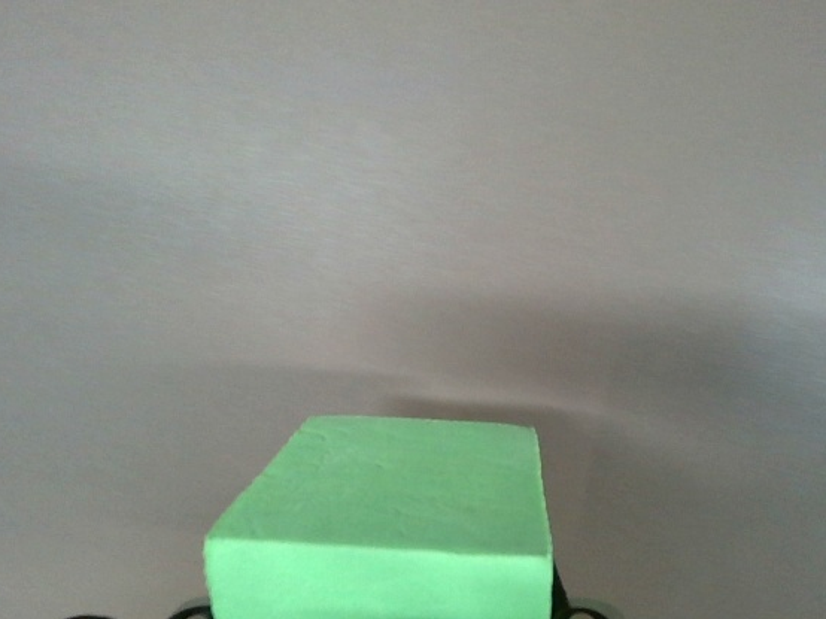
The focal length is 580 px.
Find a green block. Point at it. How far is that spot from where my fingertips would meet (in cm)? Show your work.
Where the fingertips would meet: at (414, 582), depth ≈ 16.4 cm
Green block: at (388, 543), depth ≈ 9.6 cm
Ahead = object depth − fingertip depth = 9.6 − 16.4 = -6.8 cm
Right of the fingertips ≈ 0.0 cm
Down from the fingertips ≈ -3.2 cm
Straight-line distance = √(ahead² + right² + down²) = √((-6.8)² + 0.0² + (-3.2)²) = 7.5 cm
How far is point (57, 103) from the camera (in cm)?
20.2
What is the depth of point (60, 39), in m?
0.199
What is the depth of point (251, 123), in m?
0.200
